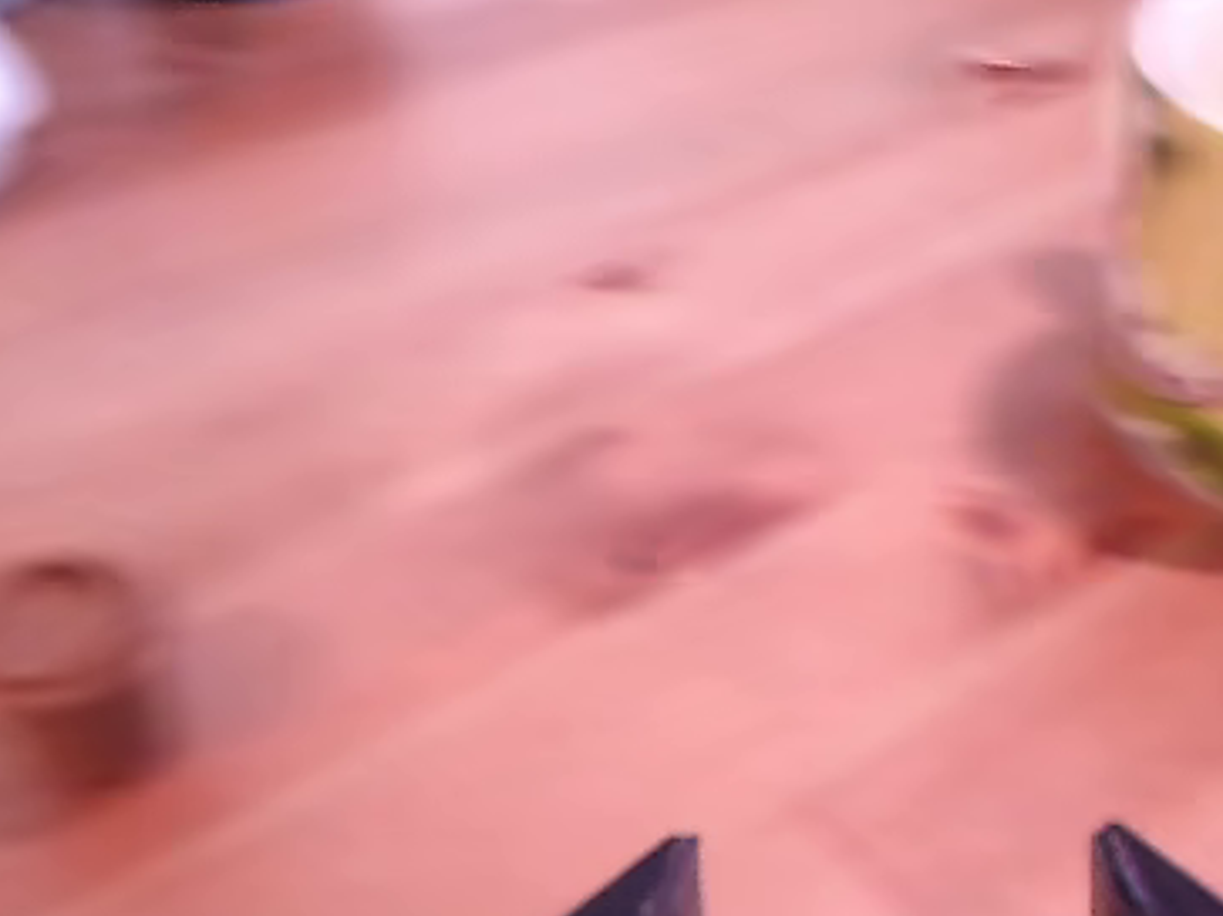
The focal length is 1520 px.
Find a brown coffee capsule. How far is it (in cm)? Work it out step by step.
Pixel: (58, 631)
Opposite edges: (52, 560), (65, 786)
Apparent size = √((65 - 52)² + (786 - 560)²) = 226 px
Actual size ≈ 3.6 cm
Distance = focal length · actual size / apparent size = 1520 · 3.6 / 226 = 24.2 cm
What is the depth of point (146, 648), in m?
0.229
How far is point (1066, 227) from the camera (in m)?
0.377
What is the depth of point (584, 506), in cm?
29.6
